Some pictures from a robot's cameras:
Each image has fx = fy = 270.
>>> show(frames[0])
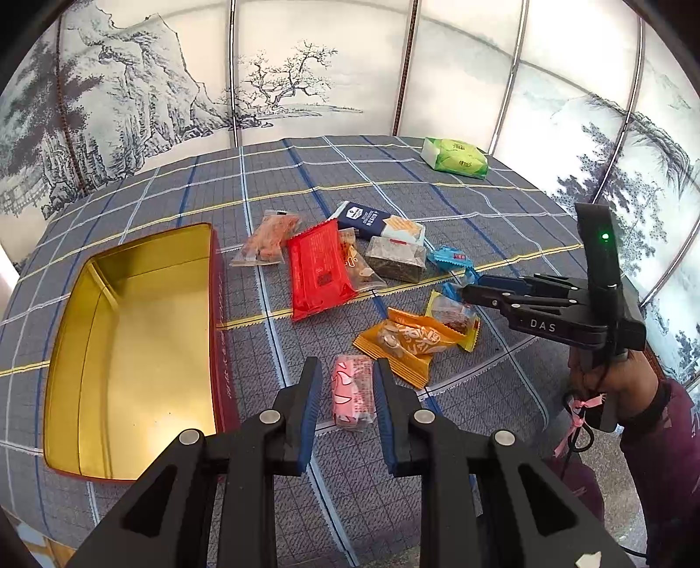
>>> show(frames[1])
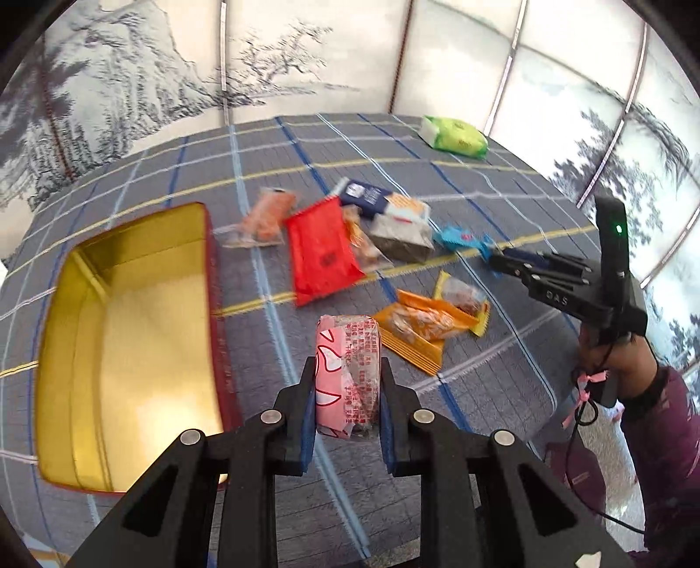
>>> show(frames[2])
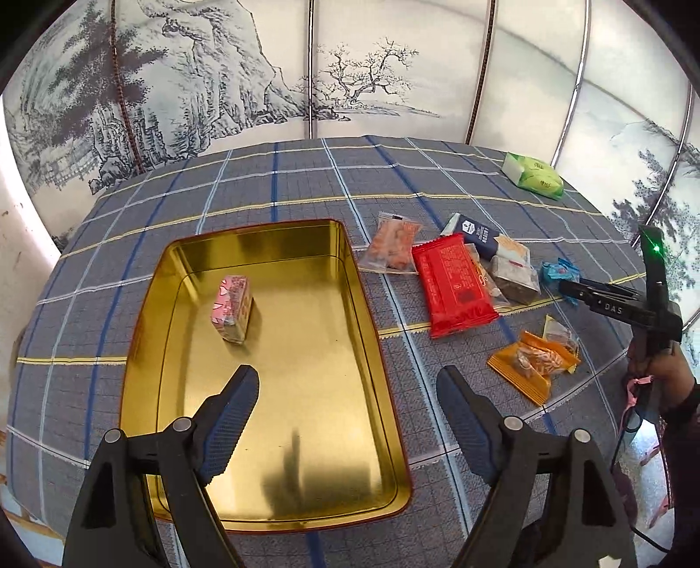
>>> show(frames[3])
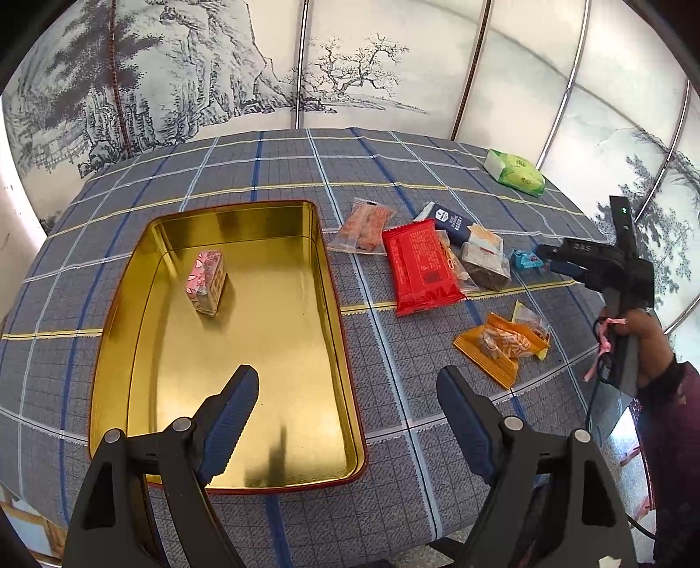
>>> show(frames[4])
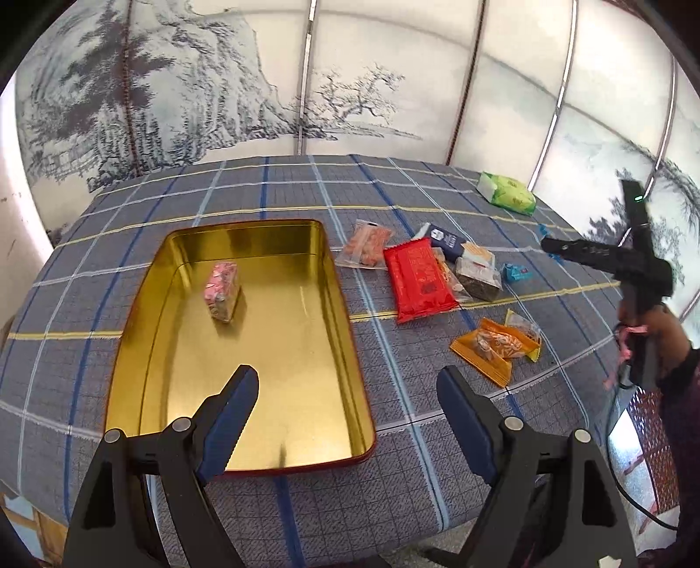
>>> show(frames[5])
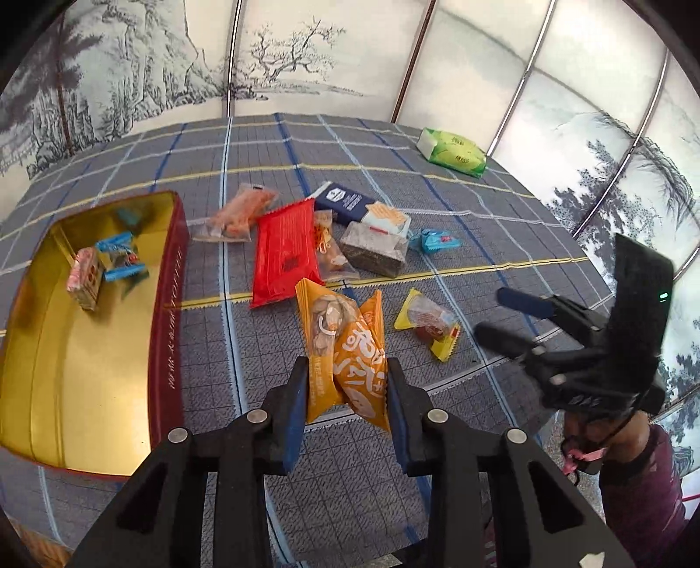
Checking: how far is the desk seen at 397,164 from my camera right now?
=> 433 millimetres
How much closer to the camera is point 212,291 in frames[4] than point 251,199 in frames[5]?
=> 41 millimetres
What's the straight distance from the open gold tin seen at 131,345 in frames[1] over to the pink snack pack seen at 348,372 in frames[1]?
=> 204 millimetres
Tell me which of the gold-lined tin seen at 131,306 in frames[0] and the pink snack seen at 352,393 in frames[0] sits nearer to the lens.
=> the pink snack
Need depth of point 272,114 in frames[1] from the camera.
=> 599 millimetres
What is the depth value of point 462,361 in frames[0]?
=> 225 millimetres
